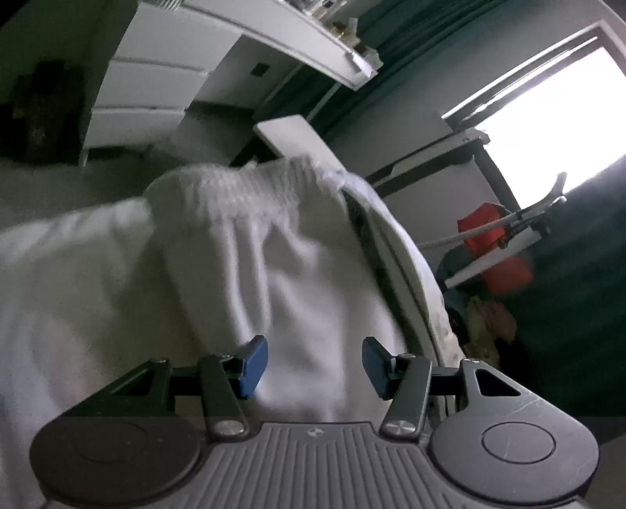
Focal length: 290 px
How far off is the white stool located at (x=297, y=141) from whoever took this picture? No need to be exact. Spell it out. Ninety-six centimetres
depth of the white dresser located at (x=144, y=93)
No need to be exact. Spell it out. Sixty-four centimetres
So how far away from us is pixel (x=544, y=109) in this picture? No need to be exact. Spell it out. One hundred four centimetres
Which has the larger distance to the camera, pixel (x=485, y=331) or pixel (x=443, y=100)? Pixel (x=443, y=100)
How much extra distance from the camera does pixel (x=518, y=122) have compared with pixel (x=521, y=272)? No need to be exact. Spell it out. Twenty-four centimetres
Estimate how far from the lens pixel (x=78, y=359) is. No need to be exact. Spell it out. Eleven centimetres
